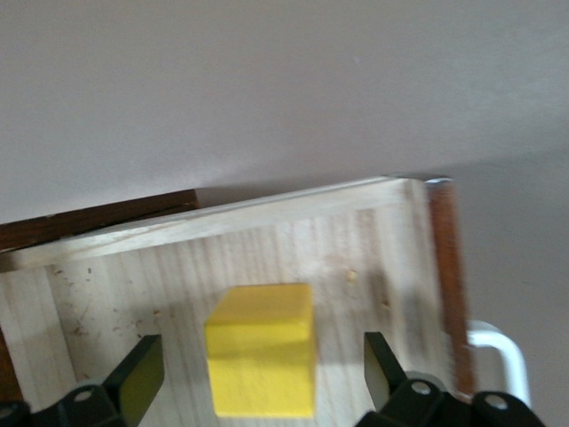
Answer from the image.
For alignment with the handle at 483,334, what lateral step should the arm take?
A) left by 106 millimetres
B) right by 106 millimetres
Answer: B) right by 106 millimetres
